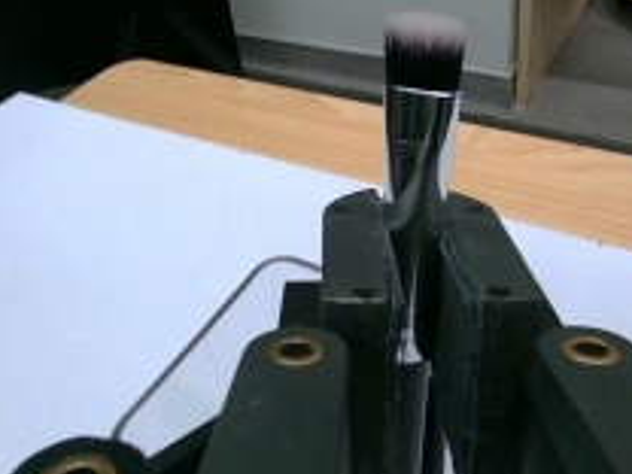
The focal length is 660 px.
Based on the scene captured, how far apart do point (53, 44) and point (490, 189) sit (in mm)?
1296

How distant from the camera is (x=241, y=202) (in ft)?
1.143

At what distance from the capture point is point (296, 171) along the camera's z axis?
1.183 ft

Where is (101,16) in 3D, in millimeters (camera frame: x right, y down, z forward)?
(-477, -494, 1476)

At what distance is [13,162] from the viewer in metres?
0.408

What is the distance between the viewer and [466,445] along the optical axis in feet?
0.269

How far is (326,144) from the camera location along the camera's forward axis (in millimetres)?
408

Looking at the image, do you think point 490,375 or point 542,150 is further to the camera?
point 542,150

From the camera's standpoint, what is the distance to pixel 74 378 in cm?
27.9

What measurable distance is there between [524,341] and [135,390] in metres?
0.220

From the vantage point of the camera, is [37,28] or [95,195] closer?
[95,195]

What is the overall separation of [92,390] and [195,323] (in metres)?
0.049

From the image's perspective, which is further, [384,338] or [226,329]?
[226,329]

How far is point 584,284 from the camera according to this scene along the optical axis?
273mm

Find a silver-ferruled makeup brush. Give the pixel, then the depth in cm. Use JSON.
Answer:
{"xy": [423, 132], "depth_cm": 8.8}

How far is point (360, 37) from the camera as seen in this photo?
1513mm

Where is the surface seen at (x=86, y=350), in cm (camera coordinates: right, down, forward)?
(-9.7, 4.8, 28.9)

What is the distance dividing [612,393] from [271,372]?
0.109 feet
